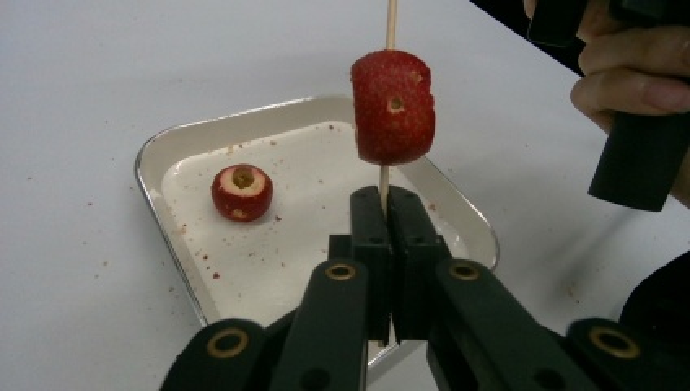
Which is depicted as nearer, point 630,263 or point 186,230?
point 186,230

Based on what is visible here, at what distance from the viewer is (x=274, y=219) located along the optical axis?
183mm

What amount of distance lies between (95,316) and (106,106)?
13.2cm

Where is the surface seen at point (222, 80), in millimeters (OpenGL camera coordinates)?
(-88, 82, -251)

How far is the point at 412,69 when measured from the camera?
84mm

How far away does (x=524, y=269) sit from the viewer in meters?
0.21

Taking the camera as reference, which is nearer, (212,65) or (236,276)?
(236,276)

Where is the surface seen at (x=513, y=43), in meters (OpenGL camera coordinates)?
(0.207, 0.188, -0.432)

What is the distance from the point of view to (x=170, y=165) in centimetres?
18.7

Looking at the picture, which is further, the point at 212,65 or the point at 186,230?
the point at 212,65

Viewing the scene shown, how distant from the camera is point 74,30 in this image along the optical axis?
0.815ft

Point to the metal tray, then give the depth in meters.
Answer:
[157,209], 0.156 meters

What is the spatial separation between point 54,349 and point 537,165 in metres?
0.31

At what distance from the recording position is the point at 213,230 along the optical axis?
6.72 inches

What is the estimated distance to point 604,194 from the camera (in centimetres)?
13.5

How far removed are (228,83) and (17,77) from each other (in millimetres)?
120

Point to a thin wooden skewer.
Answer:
[391, 23]

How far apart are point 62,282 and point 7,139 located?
0.09 m

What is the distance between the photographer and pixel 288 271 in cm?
16.7
